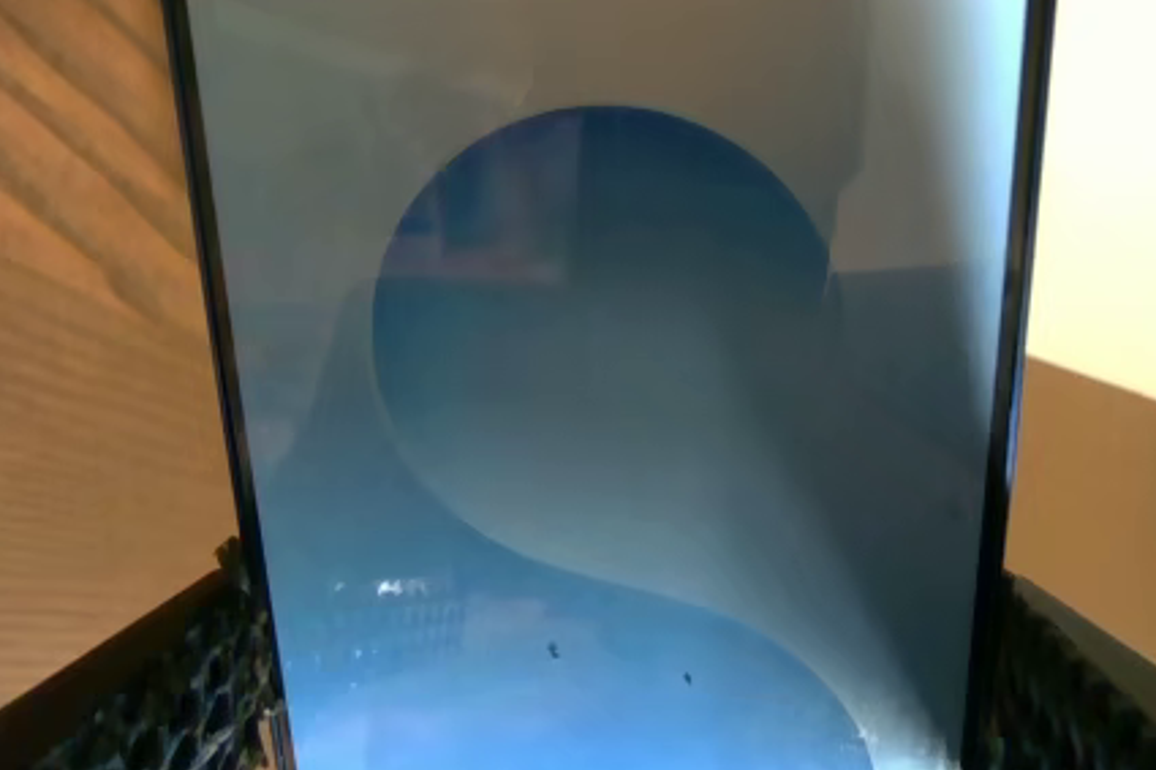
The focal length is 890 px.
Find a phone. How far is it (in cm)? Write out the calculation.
Position in the image: (610, 72)
Endpoints: (210, 312), (1024, 312)
Size in the image = 1024 - 210 = 814 px
True size ≈ 7.2 cm
Distance from the camera = focal length × true size / size in the image = 890 × 7.2 / 814 = 7.9 cm
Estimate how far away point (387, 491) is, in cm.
8.2
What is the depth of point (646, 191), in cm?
7.5
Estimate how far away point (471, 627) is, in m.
0.085
